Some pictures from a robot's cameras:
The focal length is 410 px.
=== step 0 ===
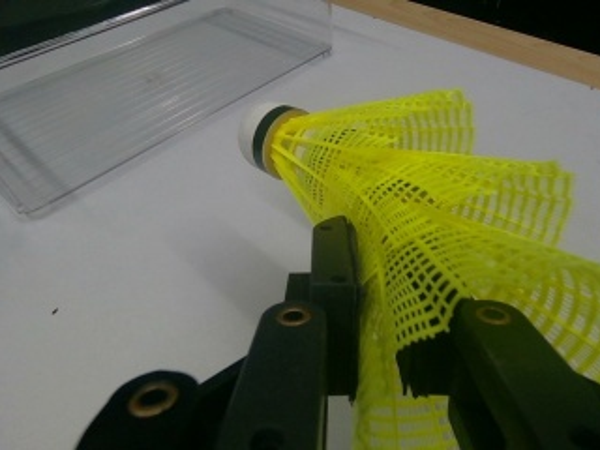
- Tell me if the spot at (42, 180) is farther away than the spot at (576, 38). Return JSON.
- {"estimate": false}
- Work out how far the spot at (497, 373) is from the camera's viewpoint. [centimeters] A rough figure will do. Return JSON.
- {"estimate_cm": 5}
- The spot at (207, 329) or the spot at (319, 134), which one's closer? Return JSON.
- {"estimate": "spot at (319, 134)"}
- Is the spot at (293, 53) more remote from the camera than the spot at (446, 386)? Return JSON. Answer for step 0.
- {"estimate": true}
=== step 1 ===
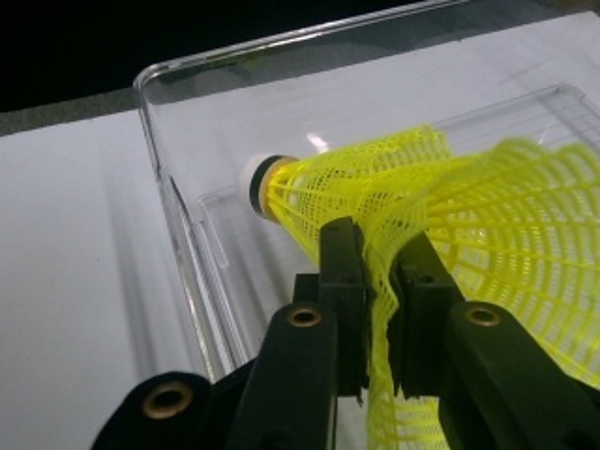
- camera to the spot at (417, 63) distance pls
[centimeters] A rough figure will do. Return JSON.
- {"estimate_cm": 27}
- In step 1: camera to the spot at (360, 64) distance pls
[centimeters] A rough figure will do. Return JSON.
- {"estimate_cm": 27}
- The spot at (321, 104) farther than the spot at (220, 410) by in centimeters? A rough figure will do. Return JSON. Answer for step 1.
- {"estimate_cm": 19}
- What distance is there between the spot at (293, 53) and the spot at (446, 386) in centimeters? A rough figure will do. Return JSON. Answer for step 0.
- {"estimate_cm": 32}
